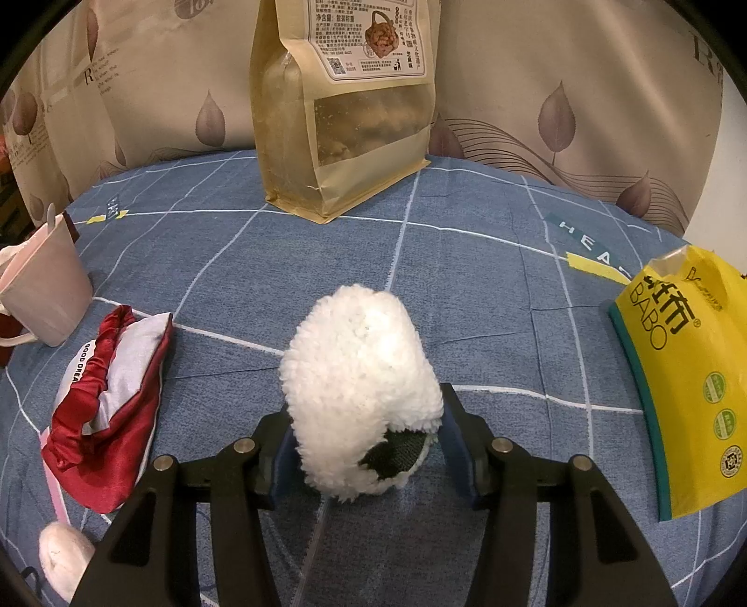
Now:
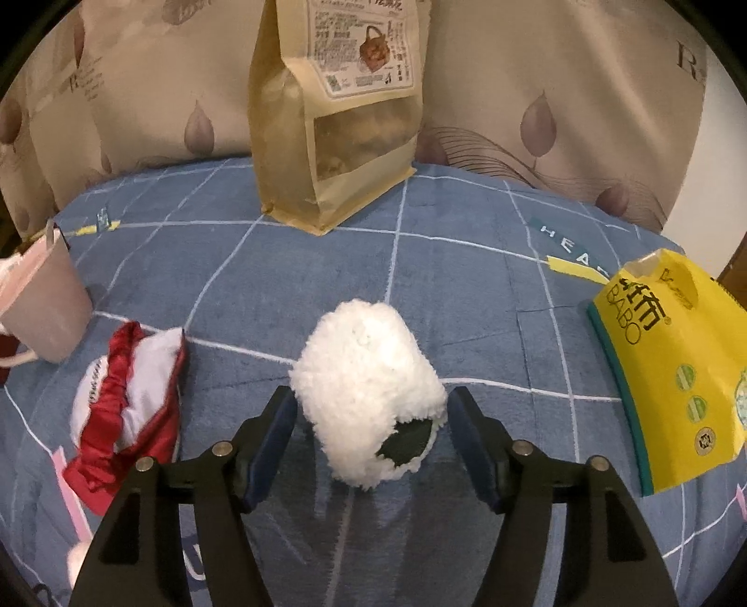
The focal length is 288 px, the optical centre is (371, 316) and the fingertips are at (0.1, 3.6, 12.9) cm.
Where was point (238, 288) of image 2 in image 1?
[232, 276]
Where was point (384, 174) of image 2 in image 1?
[394, 163]
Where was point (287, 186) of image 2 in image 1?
[289, 172]
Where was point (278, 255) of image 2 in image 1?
[276, 243]
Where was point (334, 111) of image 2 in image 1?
[336, 93]
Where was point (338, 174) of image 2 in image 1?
[342, 160]
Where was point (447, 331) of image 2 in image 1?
[451, 328]
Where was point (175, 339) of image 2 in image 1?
[161, 324]
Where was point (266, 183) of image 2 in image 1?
[269, 171]
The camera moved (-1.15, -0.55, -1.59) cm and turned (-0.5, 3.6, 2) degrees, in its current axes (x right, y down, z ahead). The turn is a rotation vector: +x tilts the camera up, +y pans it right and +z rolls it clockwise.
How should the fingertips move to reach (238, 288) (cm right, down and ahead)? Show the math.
Match in image 1: (232, 276)
Lens distortion: small
Corrected for the turn = (232, 276) rotated by (0.5, -3.6, -2) degrees = (207, 277)
Disparity in x = 207 - 238 = -31 px
Pixels from centre = 207 - 371 = -164 px
Depth = (focal length · move right - pixels from centre · move ahead) / disparity = (288 · (-1.15) - (-164) · (-1.59)) / (-31) = (-331.2 - 260.76) / (-31) = -591.96 / (-31) = 19.1 cm
Right of the camera ≈ -9.6 cm
Down from the camera ≈ -2.0 cm
Offset = (right, down, depth) - fingertips = (-9.6, -2.0, 19.1) - (0.1, 3.6, 12.9) = (-9.7, -5.6, 6.2) cm
Between the fingers? no
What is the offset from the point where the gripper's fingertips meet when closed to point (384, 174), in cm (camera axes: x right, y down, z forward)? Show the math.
Match in image 1: (394, 163)
Lens distortion: too large to triangulate
Depth ≈ 25.1 cm
Right of the camera ≈ 1.2 cm
Down from the camera ≈ -13.6 cm
Offset = (right, down, depth) - fingertips = (1.2, -13.6, 25.1) - (0.1, 3.6, 12.9) = (1.1, -17.2, 12.2) cm
Between the fingers? no
